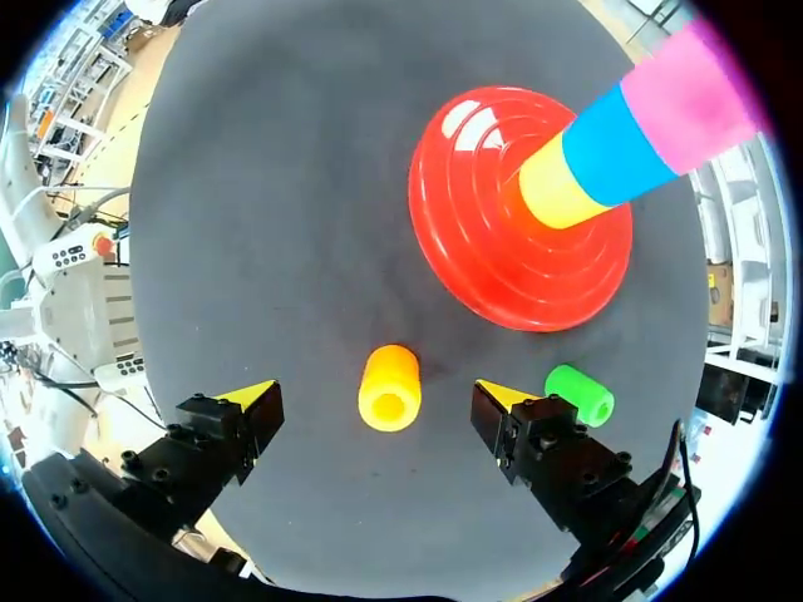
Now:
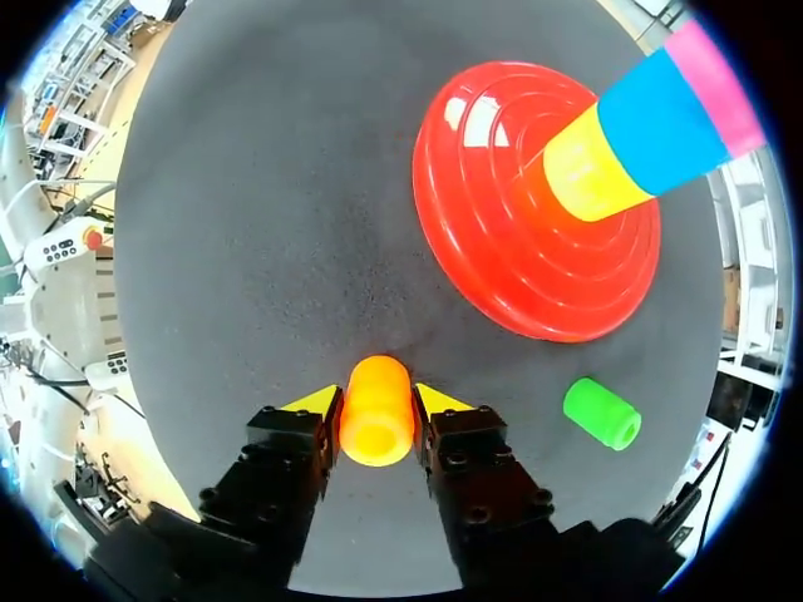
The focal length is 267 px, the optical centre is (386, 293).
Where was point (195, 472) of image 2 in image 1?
hidden
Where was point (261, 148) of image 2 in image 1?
[270, 161]
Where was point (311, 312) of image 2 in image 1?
[320, 309]
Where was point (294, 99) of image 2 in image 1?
[299, 116]
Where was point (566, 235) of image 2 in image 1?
[538, 241]
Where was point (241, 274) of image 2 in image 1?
[255, 276]
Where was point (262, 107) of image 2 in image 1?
[270, 121]
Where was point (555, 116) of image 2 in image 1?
[534, 134]
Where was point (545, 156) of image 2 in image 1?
[520, 174]
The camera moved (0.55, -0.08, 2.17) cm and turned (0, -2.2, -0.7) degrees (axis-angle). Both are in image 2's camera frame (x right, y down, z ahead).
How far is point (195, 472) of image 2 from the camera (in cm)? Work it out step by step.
Match in image 1: hidden, so can't triangulate
Depth ≈ 14.7 cm
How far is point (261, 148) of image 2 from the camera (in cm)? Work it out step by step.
Match in image 1: (270, 161)
Lens distortion: too large to triangulate
Depth ≈ 13.1 cm
